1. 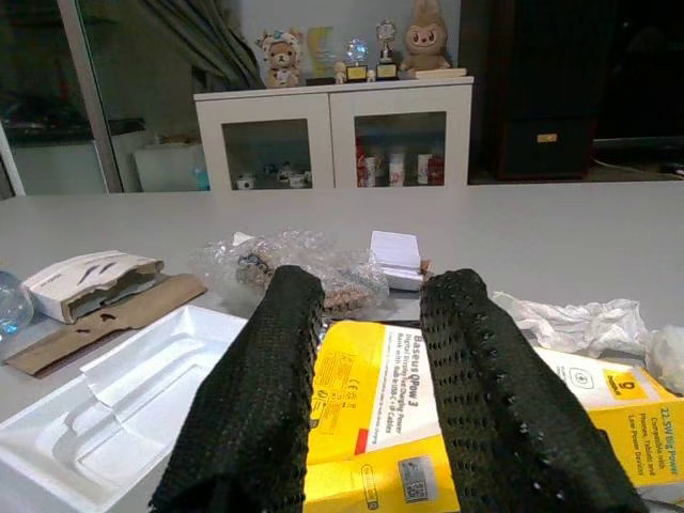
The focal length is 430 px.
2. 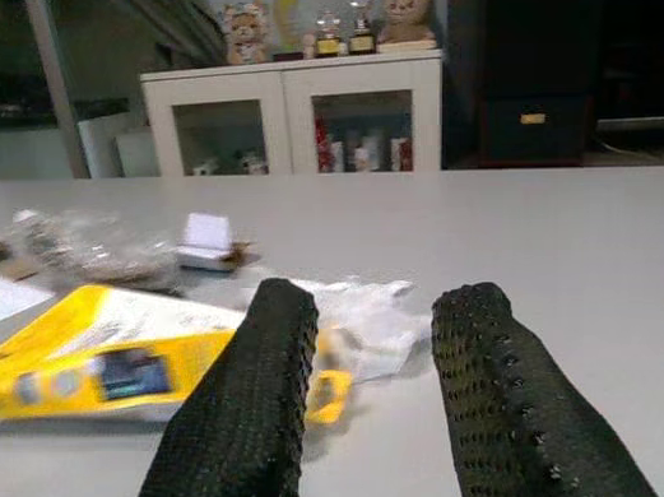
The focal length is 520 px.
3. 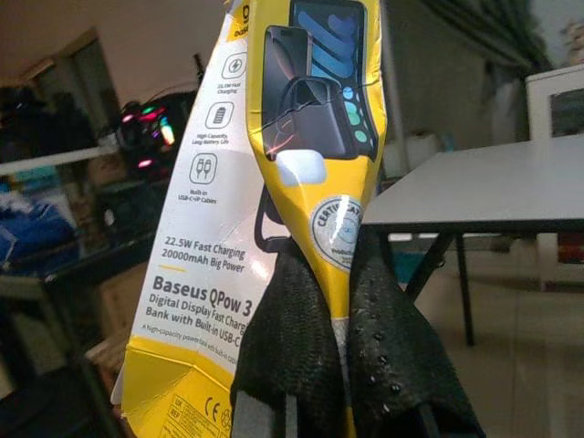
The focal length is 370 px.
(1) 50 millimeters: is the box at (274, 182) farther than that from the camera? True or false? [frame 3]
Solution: True
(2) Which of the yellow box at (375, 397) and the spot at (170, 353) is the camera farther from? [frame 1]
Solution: The spot at (170, 353)
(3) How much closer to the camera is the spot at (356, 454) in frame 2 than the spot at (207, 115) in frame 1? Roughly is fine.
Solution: 911 millimeters
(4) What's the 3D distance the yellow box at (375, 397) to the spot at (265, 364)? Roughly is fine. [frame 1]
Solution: Around 181 millimeters
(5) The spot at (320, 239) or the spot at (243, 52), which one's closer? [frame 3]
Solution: The spot at (320, 239)
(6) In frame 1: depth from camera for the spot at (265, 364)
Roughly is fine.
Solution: Around 65 millimeters
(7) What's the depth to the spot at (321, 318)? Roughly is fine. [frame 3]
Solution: Around 64 millimeters
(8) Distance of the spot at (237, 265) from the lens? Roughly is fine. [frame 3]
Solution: Around 122 millimeters
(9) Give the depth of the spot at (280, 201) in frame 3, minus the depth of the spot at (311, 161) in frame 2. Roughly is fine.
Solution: -1217 millimeters
